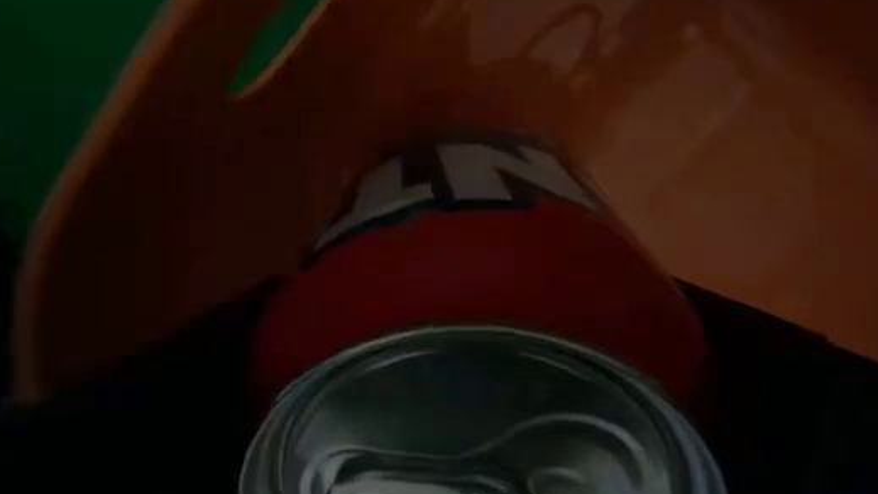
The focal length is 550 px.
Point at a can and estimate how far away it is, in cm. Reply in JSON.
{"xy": [452, 413], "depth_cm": 7.1}
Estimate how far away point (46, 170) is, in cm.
18.9
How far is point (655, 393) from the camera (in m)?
0.067
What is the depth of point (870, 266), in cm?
18.7
